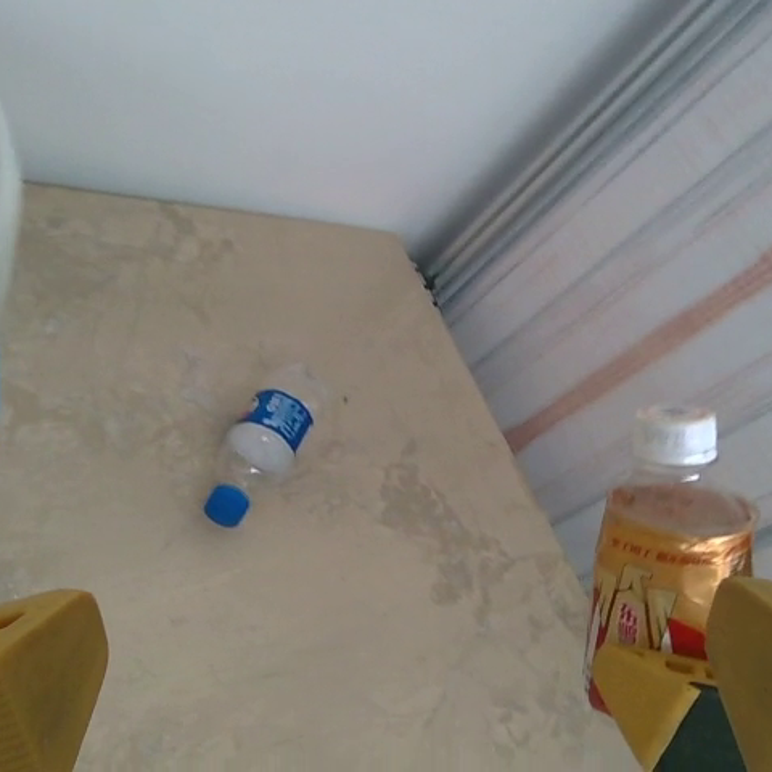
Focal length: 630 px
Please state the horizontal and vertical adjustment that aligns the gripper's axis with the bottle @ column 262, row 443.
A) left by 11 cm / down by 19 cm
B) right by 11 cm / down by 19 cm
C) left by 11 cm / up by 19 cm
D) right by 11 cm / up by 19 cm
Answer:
A) left by 11 cm / down by 19 cm
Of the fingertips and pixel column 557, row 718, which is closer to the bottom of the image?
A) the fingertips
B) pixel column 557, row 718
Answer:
B) pixel column 557, row 718
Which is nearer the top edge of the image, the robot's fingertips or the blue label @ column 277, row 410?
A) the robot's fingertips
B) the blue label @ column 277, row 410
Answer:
B) the blue label @ column 277, row 410
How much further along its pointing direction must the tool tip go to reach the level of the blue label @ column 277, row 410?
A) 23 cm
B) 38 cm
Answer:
B) 38 cm
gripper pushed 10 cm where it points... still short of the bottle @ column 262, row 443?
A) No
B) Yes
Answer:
B) Yes
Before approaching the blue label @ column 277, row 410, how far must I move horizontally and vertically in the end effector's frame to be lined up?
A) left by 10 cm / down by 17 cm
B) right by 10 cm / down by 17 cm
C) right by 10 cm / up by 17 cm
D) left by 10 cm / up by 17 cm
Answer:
A) left by 10 cm / down by 17 cm
